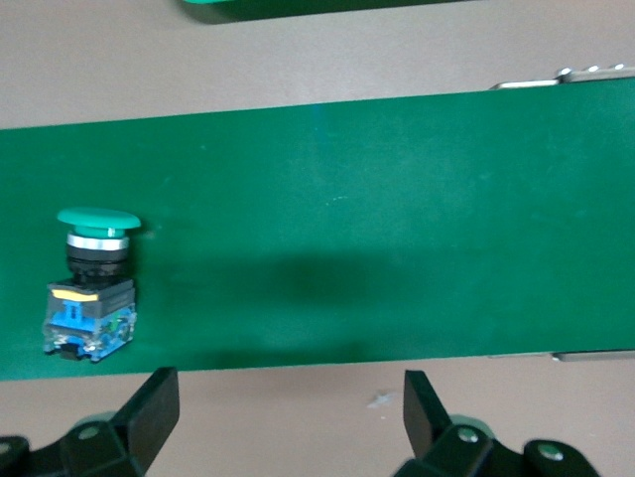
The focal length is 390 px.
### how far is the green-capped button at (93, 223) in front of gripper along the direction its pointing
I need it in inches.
1.9 inches

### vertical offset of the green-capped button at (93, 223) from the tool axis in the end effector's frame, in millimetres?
Up: 64 millimetres

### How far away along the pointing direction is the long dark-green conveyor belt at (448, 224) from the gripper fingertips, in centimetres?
5.7 centimetres

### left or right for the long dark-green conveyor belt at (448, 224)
Right

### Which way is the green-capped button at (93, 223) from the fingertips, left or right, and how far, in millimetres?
Left: 110 millimetres

